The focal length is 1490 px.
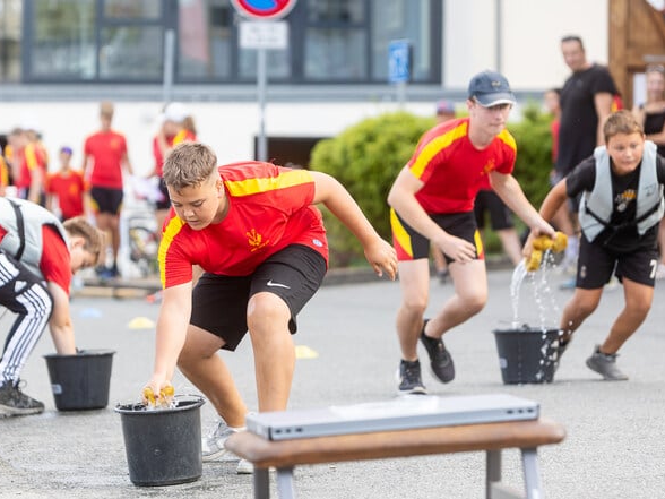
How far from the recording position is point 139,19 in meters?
24.3

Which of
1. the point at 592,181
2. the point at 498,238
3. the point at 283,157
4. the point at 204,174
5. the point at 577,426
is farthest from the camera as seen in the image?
the point at 283,157

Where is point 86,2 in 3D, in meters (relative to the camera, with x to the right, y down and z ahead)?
(-4.03, -4.04, 24.29)

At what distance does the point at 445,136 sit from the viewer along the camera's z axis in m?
8.48

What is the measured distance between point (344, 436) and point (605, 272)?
17.0 feet

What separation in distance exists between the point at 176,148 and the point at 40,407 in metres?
3.19

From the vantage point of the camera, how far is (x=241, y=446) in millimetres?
4339

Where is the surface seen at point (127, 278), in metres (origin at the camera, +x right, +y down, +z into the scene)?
(-2.55, 0.37, 18.45)

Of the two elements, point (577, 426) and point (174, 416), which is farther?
point (577, 426)

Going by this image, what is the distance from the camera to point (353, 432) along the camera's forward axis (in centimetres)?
426

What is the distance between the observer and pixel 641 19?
1868cm

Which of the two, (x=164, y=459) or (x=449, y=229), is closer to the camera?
(x=164, y=459)

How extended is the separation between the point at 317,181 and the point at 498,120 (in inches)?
89.9

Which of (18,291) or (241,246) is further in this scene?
(18,291)

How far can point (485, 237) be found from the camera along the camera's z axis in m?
19.1

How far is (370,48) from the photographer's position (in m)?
24.6

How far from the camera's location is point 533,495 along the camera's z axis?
14.7ft

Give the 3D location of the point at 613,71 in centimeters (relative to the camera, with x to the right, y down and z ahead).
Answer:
(353, -223, 1877)

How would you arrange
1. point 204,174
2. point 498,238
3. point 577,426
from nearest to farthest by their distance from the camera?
point 204,174, point 577,426, point 498,238

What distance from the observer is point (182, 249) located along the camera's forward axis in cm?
595

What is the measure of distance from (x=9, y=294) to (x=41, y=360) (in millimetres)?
3147

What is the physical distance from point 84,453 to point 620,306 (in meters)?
7.49

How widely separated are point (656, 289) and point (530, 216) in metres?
6.37
